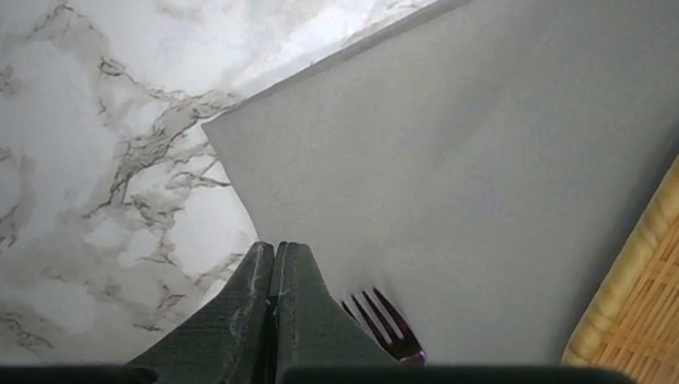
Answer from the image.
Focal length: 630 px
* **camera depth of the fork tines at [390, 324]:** 303 mm
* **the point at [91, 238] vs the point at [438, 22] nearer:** the point at [438, 22]
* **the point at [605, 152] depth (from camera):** 269 mm
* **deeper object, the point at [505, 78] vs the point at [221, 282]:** the point at [221, 282]
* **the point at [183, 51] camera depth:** 298 mm
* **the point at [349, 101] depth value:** 282 mm
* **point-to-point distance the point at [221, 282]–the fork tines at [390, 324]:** 89 mm
